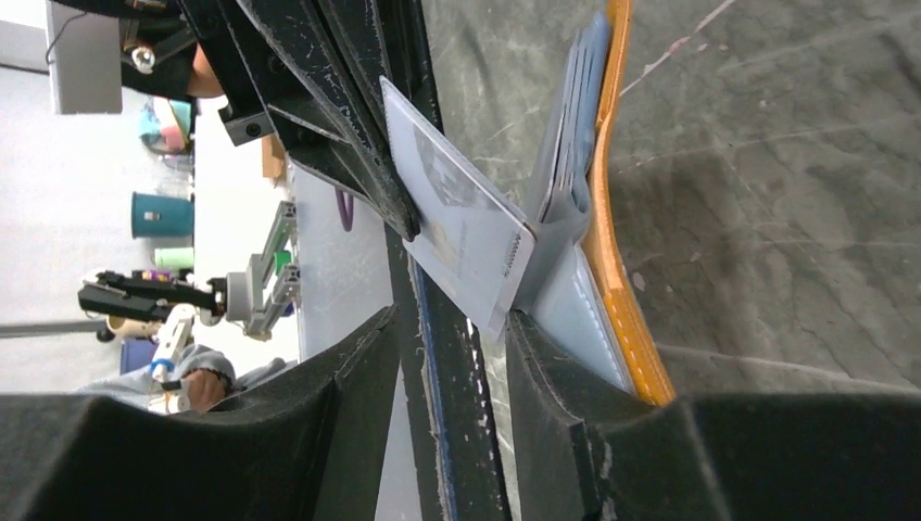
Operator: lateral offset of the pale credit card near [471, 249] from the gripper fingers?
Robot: Right: 0.7 cm
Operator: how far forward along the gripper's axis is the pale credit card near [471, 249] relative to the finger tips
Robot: 0.8 cm
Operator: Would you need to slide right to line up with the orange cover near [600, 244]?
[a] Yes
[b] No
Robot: a
